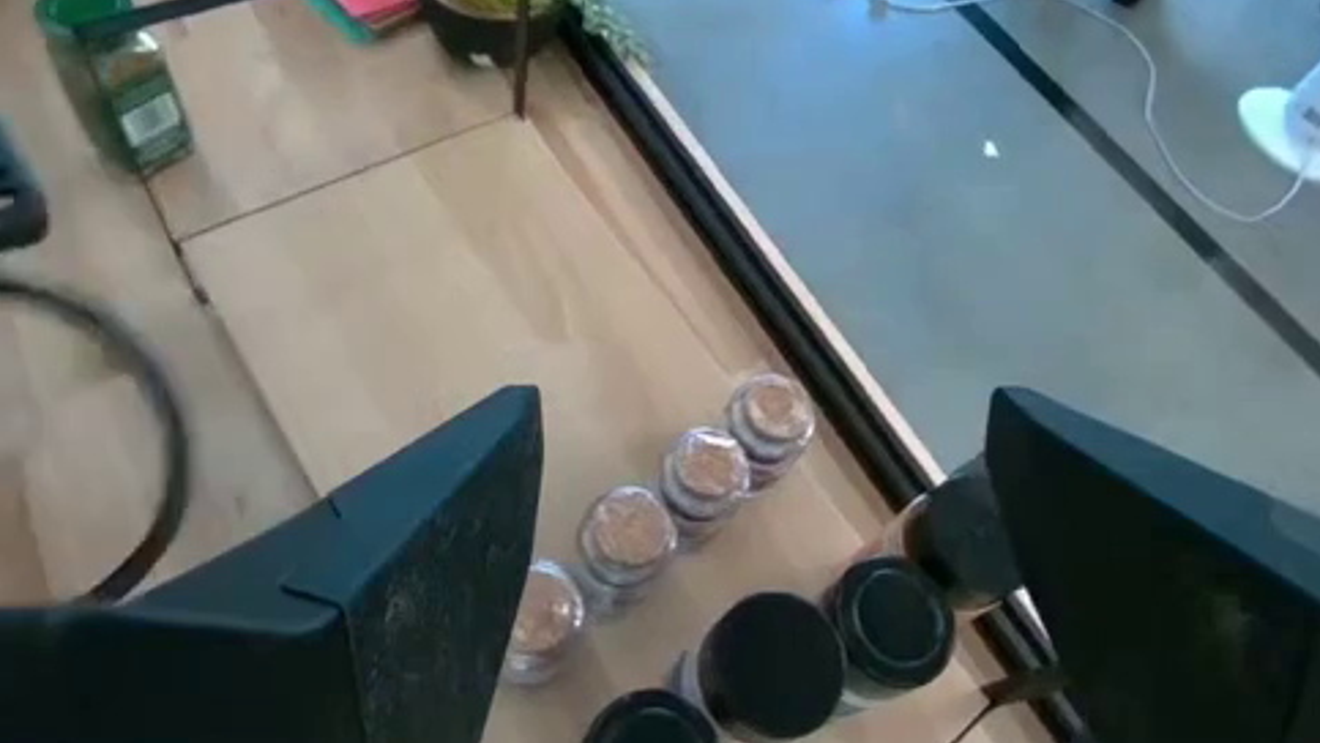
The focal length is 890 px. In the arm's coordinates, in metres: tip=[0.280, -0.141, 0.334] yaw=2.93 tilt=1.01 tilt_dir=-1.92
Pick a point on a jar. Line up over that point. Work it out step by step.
Jar: pixel (769, 413)
Where the gripper would land: (589, 713)
Error right in the picture ≈ 0.074 m
Error up in the picture ≈ 0.130 m
Picture right, in the arm's axes = (cos(yaw), sin(yaw)) = (cos(2.93), sin(2.93)) = (-0.978, 0.210)
Picture up, in the arm's axes = (-sin(yaw), cos(yaw)) = (-0.210, -0.978)
Move = error right × picture right + error up × picture up = 0.074 × (-0.978, 0.210) + 0.130 × (-0.210, -0.978) = (-0.100, -0.112) m
Goal = tip + move = (0.280, -0.141) + (-0.100, -0.112) = (0.180, -0.253) m
Distance to move = √((-0.100)² + (-0.112)²) = 0.150 m
Lined up already (within 0.02 m)? 0.150 ≥ 0.02, so no
